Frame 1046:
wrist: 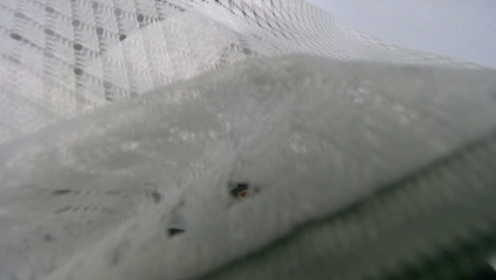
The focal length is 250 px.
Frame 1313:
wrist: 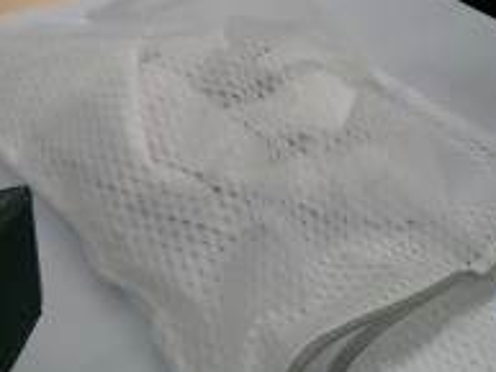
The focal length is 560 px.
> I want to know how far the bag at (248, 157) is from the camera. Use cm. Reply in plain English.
Looks like 26.4 cm.
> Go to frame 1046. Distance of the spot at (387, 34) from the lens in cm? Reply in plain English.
The spot at (387, 34) sits about 19.2 cm away.
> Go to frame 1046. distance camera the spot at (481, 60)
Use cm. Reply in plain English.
17.8 cm, roughly.
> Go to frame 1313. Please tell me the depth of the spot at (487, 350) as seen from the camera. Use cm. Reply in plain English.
I'd say 26.1 cm.
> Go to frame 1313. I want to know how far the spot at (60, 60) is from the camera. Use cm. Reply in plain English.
That's 28.9 cm.
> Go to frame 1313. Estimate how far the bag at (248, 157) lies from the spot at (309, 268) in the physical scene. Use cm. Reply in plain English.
5.9 cm
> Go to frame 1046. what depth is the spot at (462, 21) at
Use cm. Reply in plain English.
Maybe 20.5 cm.
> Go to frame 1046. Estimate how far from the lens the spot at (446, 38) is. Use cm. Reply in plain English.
The depth is 19.2 cm.
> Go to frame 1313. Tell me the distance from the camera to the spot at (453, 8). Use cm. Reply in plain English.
Somewhere near 51.3 cm.
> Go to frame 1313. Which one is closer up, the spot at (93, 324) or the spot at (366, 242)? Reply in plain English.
The spot at (93, 324), it seems.
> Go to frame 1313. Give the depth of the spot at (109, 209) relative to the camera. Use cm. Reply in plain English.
The depth is 24.5 cm.
